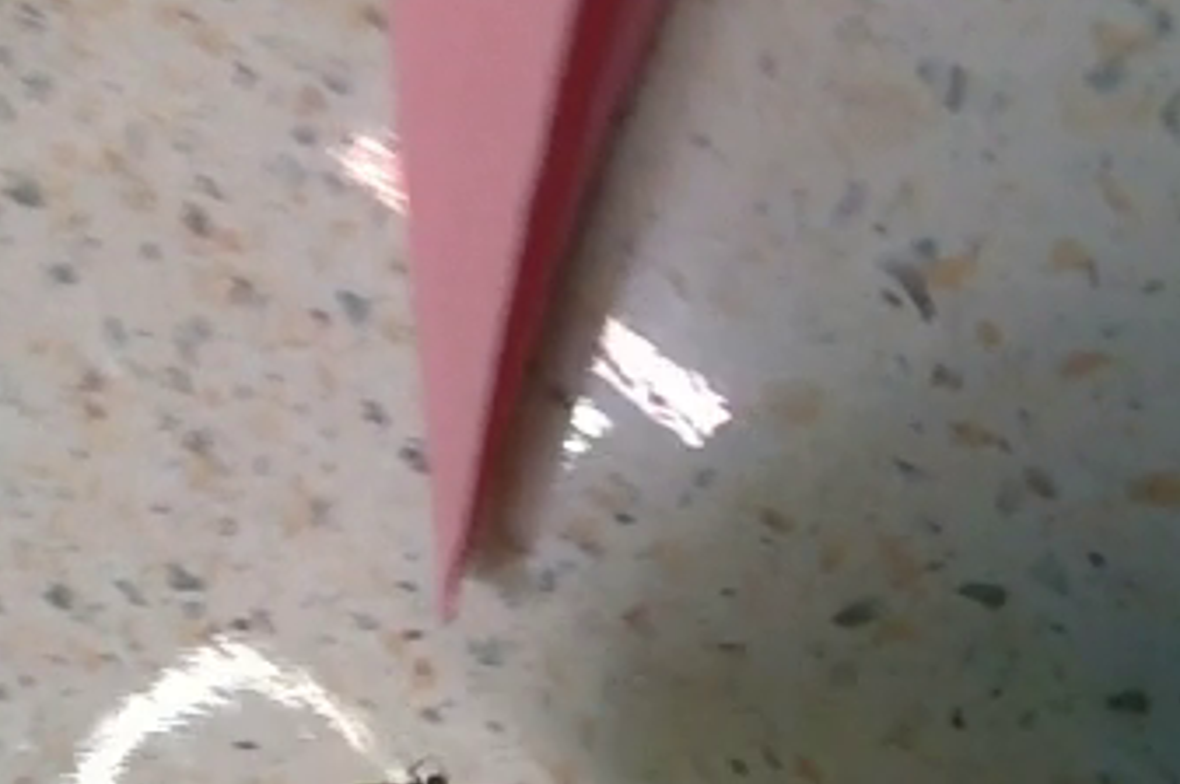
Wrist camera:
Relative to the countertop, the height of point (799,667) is 0.000 m.
